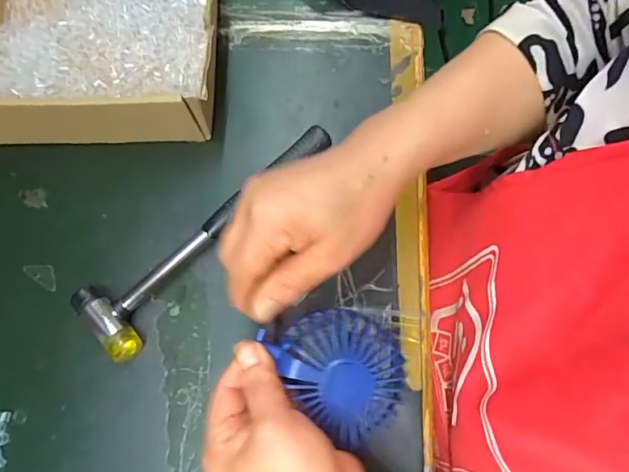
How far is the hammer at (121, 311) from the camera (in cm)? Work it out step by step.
Edge pixels: (80, 316), (331, 139)
True size parallel to the image plane ~ 24.2 cm
Apparent size = sqrt((331 - 80)**2 + (316 - 139)**2) = 307 px
Focal length ~ 460 px
Depth = focal length * true size / apparent size = 460 * 24.2 / 307 = 36.3 cm
